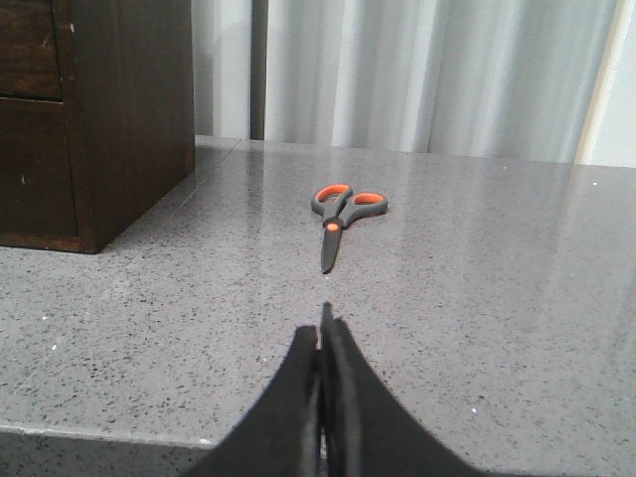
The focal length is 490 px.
[request] Is the drawer at pixel (36, 189) left or right of the gripper, and by how much?
[reply] Around 205 mm to the left.
[request] How much approach distance remains between the fingertips and the drawer at pixel (36, 189)?
[reply] The drawer at pixel (36, 189): 241 mm.
